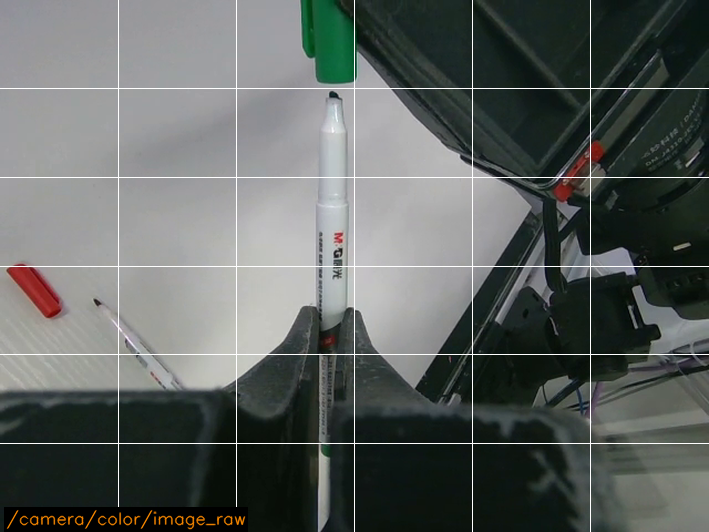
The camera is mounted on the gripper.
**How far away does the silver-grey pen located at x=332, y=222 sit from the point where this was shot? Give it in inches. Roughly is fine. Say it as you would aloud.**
five inches

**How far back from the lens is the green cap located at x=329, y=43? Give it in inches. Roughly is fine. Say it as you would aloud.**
four inches

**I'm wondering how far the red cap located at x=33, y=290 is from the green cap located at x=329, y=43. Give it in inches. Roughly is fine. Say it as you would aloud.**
eleven inches

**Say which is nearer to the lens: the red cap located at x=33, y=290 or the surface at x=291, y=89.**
the red cap located at x=33, y=290

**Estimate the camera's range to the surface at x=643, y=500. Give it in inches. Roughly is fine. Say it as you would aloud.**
thirty-two inches

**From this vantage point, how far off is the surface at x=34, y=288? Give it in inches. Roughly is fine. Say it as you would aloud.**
eleven inches

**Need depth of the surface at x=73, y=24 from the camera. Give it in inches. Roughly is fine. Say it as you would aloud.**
sixteen inches

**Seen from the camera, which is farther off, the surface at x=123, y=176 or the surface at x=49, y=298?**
the surface at x=123, y=176

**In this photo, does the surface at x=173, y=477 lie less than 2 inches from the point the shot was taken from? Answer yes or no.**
yes

